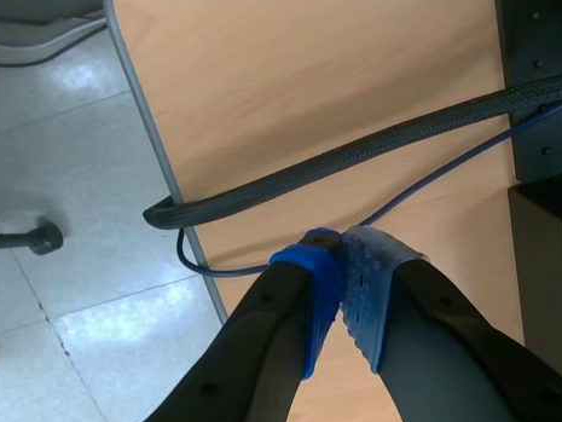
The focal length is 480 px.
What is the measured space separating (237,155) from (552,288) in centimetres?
23.1

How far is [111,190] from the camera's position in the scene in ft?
3.574

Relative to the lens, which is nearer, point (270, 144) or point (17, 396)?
point (270, 144)

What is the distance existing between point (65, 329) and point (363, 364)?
1029mm

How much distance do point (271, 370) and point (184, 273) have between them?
1104 mm

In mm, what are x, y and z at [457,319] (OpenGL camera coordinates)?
(31, -19, -81)

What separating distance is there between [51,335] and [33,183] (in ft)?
1.292

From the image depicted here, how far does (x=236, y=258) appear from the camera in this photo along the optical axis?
353mm

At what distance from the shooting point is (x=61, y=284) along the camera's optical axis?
115.7 centimetres

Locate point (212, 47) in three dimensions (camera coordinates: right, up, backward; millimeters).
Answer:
(-44, 105, -311)

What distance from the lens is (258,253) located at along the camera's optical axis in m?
0.352

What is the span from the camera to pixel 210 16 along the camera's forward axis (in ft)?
1.003

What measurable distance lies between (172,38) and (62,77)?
0.828 meters

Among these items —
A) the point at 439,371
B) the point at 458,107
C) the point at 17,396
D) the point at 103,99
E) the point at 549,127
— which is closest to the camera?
the point at 439,371

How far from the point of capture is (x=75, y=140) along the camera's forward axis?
1.058 m

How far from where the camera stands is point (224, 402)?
6.4cm

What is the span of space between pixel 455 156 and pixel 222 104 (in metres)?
0.165

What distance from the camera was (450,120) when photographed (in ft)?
0.973

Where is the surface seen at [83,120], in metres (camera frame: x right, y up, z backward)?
(-0.424, 0.195, -1.045)

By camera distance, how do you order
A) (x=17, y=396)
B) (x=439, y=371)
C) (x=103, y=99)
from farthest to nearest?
1. (x=17, y=396)
2. (x=103, y=99)
3. (x=439, y=371)

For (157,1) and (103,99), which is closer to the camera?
(157,1)

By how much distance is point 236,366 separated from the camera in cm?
7.2

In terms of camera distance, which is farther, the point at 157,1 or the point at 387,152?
the point at 387,152
